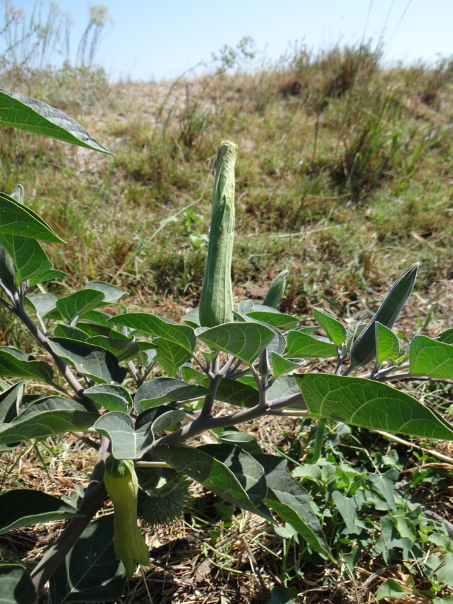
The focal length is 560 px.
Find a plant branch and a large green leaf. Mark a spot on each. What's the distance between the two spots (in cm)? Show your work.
Plant branch: at (75, 523), depth ≈ 36.3 cm
Large green leaf: at (214, 474), depth ≈ 33.0 cm
Difference across the image ≈ 9.9 cm
Depth difference = 36.3 − 33.0 = 3.3 cm
Straight-line distance = √(difference across the image² + depth difference²) = √(9.9² + 3.3²) = 10.4 cm
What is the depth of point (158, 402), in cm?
33.4
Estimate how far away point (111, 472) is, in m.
0.31
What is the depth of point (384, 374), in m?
0.36
